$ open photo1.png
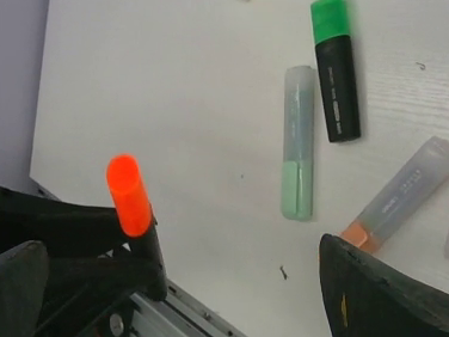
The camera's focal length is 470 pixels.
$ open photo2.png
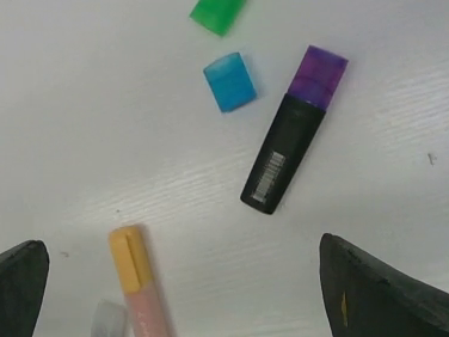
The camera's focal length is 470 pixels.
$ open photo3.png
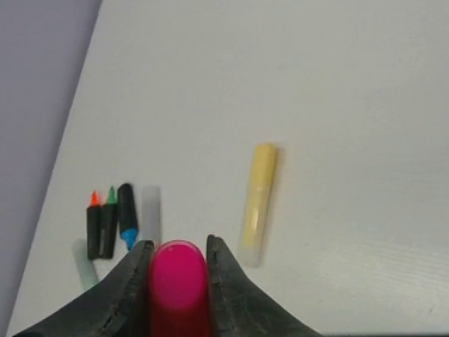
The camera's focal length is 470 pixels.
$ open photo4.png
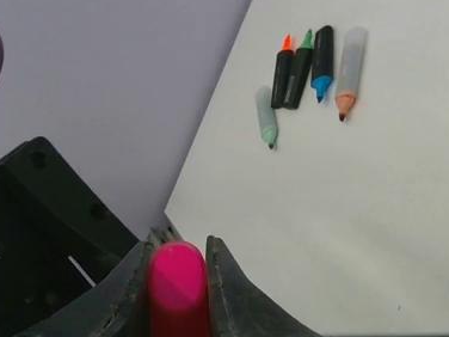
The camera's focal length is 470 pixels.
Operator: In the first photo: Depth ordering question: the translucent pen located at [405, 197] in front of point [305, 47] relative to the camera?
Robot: yes
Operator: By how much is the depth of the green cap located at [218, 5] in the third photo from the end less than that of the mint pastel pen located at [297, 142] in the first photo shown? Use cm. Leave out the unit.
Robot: 5.6
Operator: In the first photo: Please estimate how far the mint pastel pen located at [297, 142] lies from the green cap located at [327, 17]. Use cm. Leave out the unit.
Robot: 9.2
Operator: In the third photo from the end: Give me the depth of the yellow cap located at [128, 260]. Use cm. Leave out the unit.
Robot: 31.9
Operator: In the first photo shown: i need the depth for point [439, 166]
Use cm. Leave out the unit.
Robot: 28.9
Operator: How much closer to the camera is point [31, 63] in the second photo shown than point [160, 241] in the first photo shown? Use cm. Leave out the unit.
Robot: 15.0
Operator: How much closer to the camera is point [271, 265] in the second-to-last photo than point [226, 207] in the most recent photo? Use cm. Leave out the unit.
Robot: 21.9
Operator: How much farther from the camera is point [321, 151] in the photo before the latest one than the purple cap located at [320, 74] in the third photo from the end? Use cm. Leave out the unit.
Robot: 14.0
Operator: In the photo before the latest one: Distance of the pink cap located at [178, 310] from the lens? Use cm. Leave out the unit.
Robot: 11.7
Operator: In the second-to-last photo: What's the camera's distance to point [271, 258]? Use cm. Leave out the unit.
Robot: 42.7
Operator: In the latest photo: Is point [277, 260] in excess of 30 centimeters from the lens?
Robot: yes
